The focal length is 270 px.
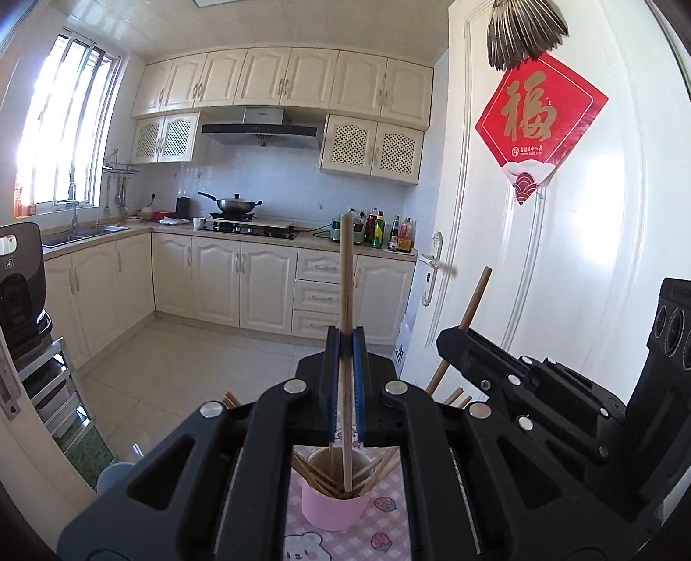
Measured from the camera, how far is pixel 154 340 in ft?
5.17

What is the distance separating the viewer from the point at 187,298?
6.059ft

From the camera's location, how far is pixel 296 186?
2.15 m

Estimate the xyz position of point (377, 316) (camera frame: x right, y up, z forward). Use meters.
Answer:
(0.227, -0.259, 1.935)

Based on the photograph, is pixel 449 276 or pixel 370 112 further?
pixel 370 112

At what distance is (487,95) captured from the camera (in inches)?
21.68

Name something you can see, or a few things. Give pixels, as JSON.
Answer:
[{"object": "pink cup", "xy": [333, 507]}]

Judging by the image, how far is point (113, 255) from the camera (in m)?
1.25

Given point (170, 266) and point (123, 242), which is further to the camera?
point (170, 266)

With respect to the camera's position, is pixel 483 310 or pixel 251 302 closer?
pixel 483 310

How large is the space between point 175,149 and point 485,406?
2.49m

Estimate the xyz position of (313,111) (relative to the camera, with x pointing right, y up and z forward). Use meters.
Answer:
(-0.241, 1.239, 1.704)

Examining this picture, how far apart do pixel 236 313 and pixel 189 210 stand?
1.10m

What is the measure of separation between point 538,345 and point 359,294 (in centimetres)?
148.4

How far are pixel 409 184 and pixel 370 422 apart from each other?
6.973ft

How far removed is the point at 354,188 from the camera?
7.138ft

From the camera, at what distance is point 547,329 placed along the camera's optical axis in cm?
40.5

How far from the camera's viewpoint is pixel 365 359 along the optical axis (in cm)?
9.3
